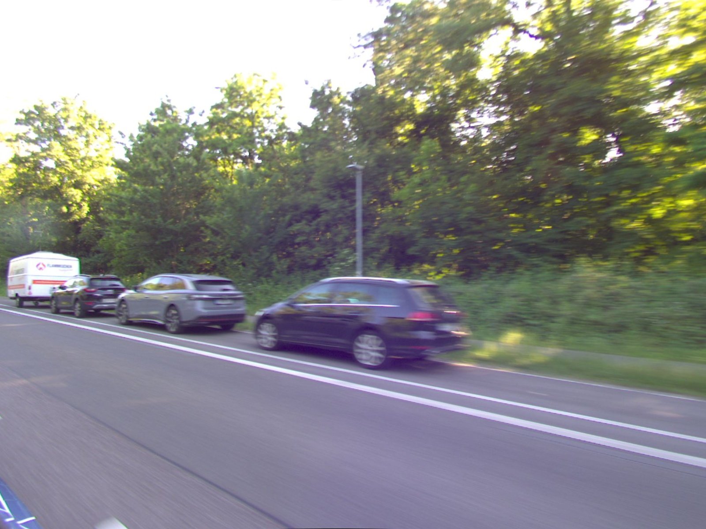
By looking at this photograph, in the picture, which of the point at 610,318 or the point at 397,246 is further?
the point at 397,246

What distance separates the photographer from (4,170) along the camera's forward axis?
140 ft

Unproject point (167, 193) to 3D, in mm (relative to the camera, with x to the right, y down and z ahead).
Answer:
(-10365, -3852, 24240)

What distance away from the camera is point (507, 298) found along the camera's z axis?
44.4ft

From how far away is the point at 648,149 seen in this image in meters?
14.5

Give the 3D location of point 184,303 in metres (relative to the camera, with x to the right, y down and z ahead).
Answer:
(-4.20, 0.94, 10.82)

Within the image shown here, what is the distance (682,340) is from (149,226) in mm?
23370

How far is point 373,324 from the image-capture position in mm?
7095

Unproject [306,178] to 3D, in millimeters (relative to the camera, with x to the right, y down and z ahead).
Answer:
(-2468, -4497, 23481)

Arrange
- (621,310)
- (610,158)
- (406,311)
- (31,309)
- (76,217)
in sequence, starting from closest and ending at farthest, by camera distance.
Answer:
1. (406,311)
2. (621,310)
3. (610,158)
4. (31,309)
5. (76,217)

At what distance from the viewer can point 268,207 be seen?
2183cm

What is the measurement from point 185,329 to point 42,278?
1248 centimetres

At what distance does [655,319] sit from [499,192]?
9.60m

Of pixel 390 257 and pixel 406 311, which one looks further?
pixel 390 257

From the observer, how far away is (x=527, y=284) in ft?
48.3

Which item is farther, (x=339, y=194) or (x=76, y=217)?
(x=76, y=217)

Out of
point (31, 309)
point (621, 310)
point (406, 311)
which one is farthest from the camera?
point (31, 309)

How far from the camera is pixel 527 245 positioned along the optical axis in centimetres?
1662

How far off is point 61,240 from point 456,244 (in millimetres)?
38796

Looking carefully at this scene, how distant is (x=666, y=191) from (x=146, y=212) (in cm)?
2392

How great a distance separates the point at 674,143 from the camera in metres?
13.6

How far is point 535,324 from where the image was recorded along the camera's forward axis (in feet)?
40.6

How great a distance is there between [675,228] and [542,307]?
6.92m
